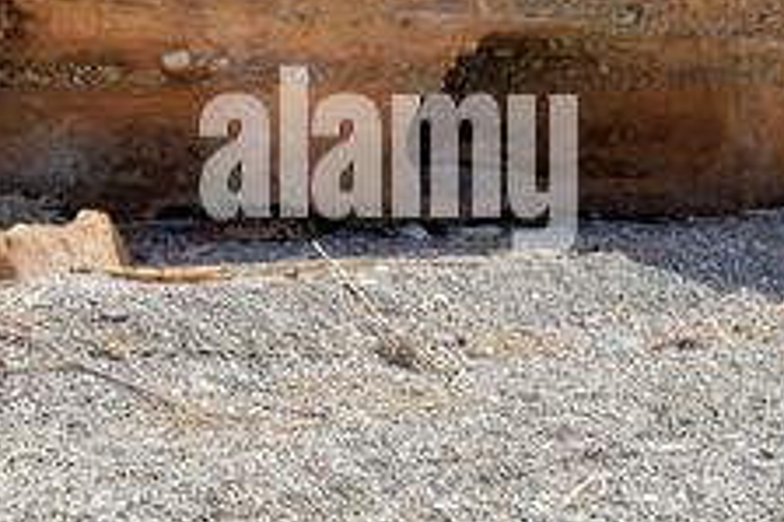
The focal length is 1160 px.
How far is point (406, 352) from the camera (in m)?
5.47
